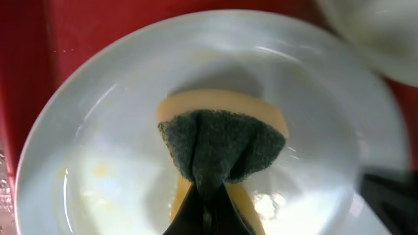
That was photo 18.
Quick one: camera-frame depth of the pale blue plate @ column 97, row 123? around 10.3 cm
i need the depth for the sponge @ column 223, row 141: around 8.2 cm
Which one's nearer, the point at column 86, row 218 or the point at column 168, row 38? the point at column 168, row 38
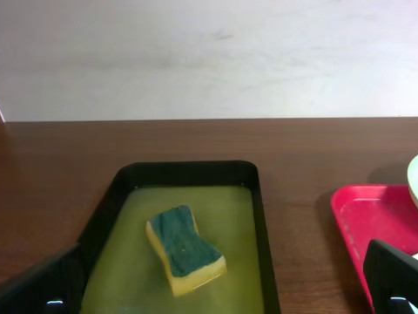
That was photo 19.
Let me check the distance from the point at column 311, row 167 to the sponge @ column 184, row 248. around 25.5 cm
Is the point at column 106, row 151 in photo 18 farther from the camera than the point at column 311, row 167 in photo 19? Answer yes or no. no
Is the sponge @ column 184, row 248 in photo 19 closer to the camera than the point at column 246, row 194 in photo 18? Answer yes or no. no
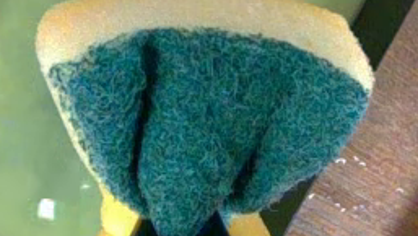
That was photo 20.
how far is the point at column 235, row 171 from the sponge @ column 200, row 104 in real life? around 1.3 cm
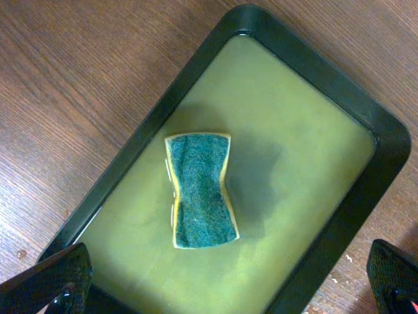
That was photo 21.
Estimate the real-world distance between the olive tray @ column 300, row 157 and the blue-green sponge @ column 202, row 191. around 9.8 cm
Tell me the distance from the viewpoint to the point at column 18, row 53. around 25.3 cm
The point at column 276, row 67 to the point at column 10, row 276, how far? around 29.4 cm
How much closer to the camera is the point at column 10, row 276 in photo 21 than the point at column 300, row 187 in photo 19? 14.1 cm
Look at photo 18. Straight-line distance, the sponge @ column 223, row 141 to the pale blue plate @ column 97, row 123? around 6.3 cm
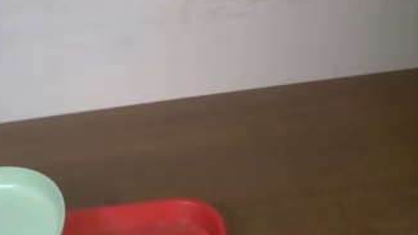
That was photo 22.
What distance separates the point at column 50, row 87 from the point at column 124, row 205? around 30.6 cm
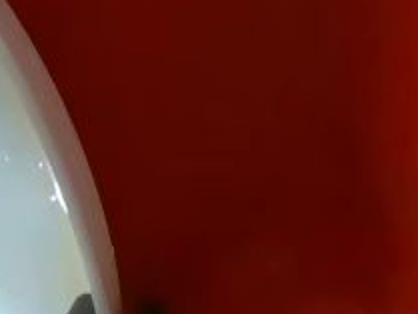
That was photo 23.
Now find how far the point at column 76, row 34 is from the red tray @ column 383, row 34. around 4.3 cm
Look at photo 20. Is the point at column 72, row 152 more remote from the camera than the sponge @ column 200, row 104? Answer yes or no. yes
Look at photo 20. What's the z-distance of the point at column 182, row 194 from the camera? around 8.3 cm
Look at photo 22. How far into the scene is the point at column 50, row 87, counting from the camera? around 60.8 cm
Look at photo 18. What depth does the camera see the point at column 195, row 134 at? around 9.1 cm
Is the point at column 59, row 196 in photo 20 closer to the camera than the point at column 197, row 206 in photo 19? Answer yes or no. yes
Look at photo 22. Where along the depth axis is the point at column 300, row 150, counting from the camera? around 46.3 cm
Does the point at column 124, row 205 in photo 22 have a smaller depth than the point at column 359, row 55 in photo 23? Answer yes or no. no
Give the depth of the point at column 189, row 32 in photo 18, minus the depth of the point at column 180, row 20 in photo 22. -48.6 cm
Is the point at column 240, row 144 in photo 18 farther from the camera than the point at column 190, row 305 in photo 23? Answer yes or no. no
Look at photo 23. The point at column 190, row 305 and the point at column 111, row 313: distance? around 1.7 cm
